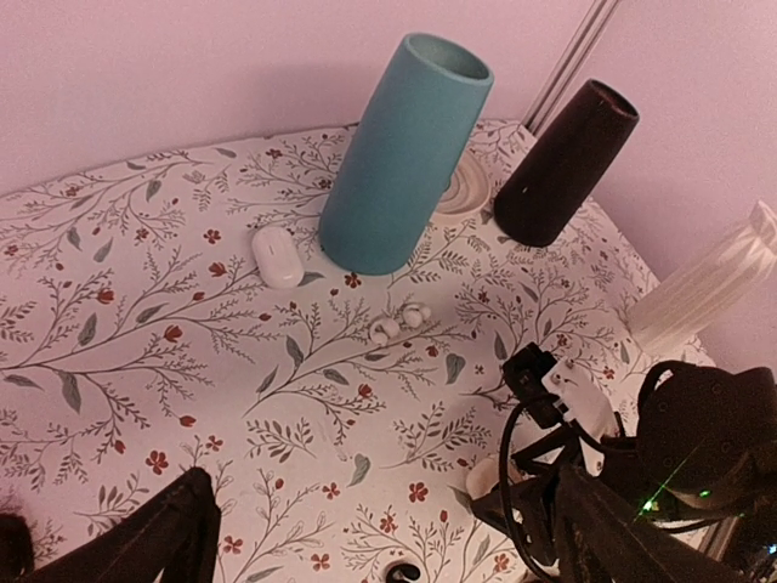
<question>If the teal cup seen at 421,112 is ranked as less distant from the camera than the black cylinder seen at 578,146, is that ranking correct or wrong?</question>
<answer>Correct</answer>
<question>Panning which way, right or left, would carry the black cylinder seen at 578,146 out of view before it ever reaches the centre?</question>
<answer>Left</answer>
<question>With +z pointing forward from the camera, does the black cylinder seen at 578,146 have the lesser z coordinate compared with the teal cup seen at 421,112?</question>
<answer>No</answer>
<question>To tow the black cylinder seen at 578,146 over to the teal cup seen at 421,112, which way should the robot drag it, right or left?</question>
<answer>Left</answer>
